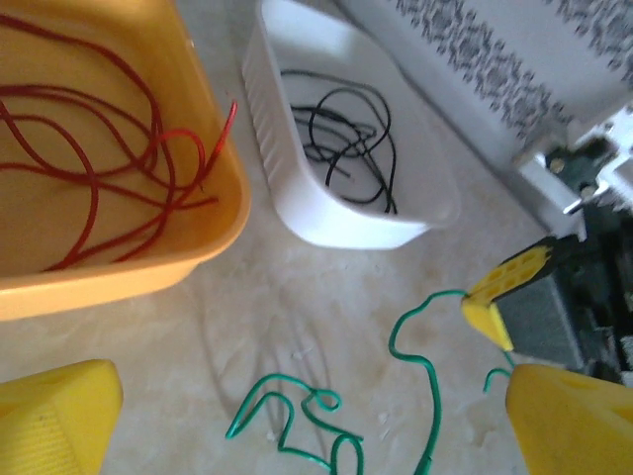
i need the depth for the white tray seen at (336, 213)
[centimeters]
25.7 cm

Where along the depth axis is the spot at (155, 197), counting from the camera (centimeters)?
25.6 cm

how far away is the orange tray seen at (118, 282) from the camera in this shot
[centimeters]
17.0 cm

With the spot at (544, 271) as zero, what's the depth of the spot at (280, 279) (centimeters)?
7.4 cm

